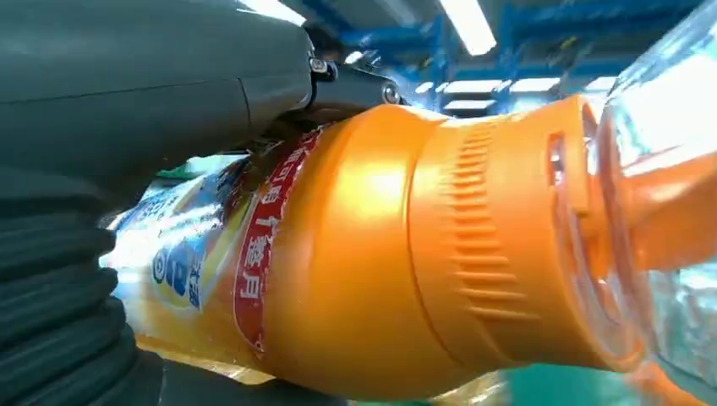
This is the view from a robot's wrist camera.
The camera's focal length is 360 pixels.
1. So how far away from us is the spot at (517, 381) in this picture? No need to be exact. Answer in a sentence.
The spot at (517, 381) appears at a camera distance of 13 inches.
